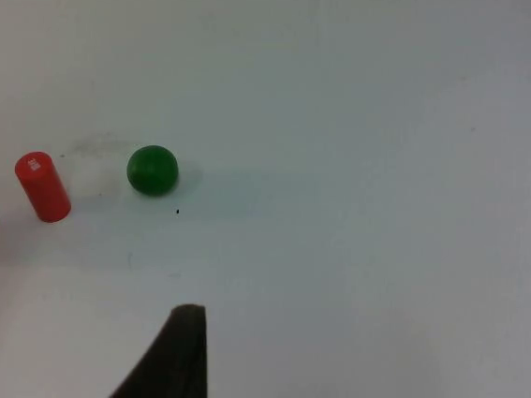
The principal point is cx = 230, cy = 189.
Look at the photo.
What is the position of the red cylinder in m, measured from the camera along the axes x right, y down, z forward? -0.147, -0.001, 0.449
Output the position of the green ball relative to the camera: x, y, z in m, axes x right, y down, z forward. -0.063, -0.015, 0.475
